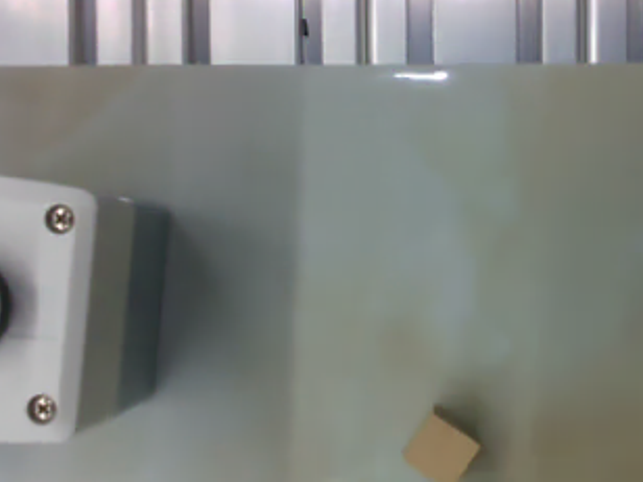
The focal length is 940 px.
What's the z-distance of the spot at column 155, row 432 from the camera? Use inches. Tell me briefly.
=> Approximately 13.4 inches.
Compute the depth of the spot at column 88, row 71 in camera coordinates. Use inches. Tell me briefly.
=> The camera is 13.5 inches from the spot at column 88, row 71.
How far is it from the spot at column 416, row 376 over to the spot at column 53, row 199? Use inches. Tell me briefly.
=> I'd say 5.3 inches.
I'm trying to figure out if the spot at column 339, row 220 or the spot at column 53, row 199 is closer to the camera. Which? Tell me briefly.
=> That would be the spot at column 53, row 199.
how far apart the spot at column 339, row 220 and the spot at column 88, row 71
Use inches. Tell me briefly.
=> ~4.0 inches
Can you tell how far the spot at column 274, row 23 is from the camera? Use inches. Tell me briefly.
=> 13.4 inches, roughly.
